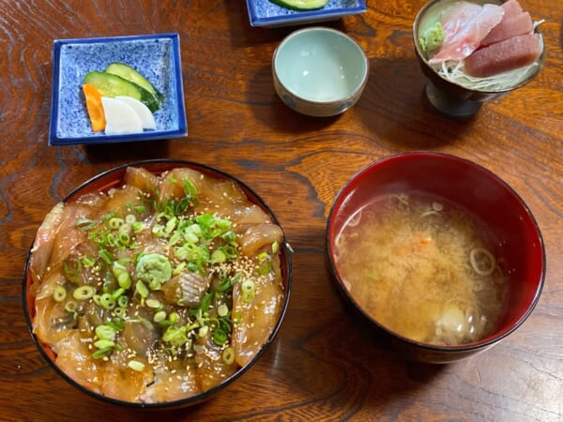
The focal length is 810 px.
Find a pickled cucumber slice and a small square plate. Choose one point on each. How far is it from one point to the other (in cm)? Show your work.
Pickled cucumber slice: at (120, 88), depth ≈ 57.0 cm
Small square plate: at (98, 58), depth ≈ 58.9 cm
Difference in the image plane ≈ 3.2 cm
Depth difference = 58.9 - 57.0 = 1.9 cm
Distance = √(difference in the image plane² + depth difference²) = √(3.2² + 1.9²) = 3.7 cm
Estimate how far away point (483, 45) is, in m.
0.571
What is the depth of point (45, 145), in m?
0.549
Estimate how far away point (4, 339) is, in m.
0.480
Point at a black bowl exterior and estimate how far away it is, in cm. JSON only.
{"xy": [114, 182], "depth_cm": 49.3}
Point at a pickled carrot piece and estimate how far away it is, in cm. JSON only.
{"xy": [94, 107], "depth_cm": 55.9}
